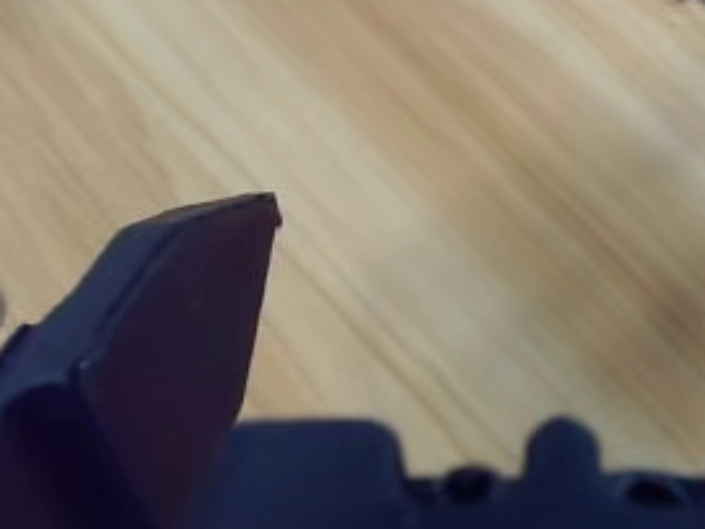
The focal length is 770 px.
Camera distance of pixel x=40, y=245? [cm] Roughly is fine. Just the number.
33

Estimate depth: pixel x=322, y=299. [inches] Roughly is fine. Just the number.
12

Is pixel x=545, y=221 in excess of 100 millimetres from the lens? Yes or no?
Yes

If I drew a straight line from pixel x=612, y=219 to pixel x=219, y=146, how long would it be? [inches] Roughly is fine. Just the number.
6

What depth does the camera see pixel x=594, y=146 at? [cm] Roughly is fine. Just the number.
28

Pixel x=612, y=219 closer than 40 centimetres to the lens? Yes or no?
Yes

